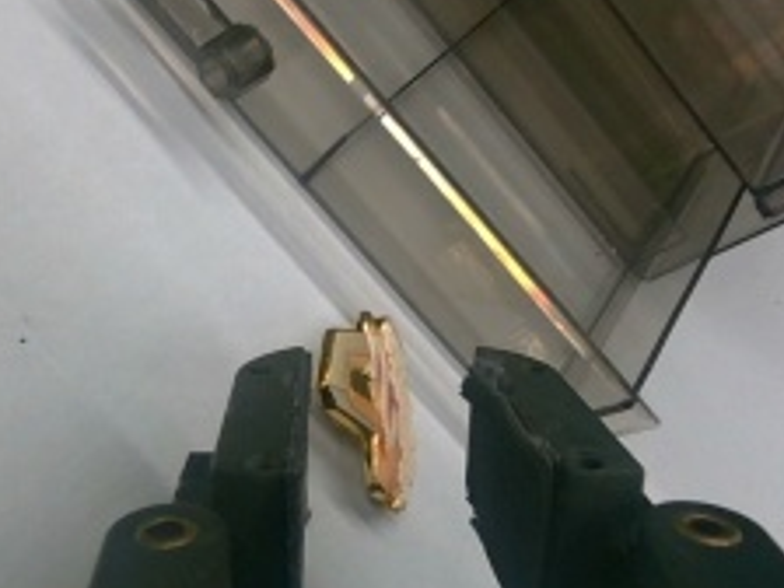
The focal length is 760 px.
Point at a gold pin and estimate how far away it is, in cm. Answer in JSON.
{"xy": [362, 376], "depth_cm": 13.9}
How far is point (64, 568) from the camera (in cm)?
11.2
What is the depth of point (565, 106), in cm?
21.0
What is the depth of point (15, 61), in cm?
13.3
